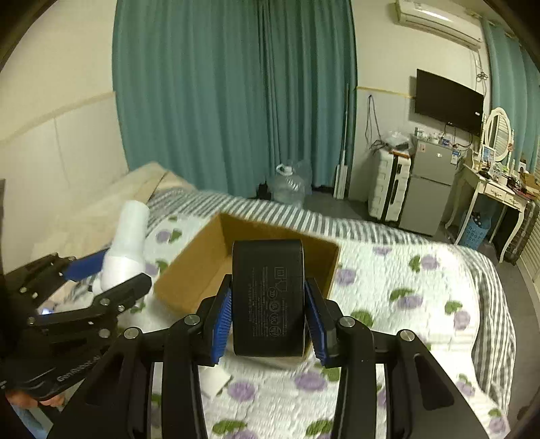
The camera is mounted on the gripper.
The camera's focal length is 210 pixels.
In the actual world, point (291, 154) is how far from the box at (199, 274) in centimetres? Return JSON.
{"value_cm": 204.3}
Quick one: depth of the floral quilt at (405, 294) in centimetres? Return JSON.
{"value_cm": 30.2}
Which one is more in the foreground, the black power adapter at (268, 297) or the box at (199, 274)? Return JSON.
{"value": "black power adapter"}
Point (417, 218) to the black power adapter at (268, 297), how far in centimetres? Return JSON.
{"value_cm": 183.8}
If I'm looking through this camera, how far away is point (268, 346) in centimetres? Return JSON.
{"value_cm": 9.5}
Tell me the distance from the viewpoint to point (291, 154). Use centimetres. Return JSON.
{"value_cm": 215.8}
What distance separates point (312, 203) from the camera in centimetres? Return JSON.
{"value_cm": 204.2}
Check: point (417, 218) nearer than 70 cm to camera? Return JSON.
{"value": false}
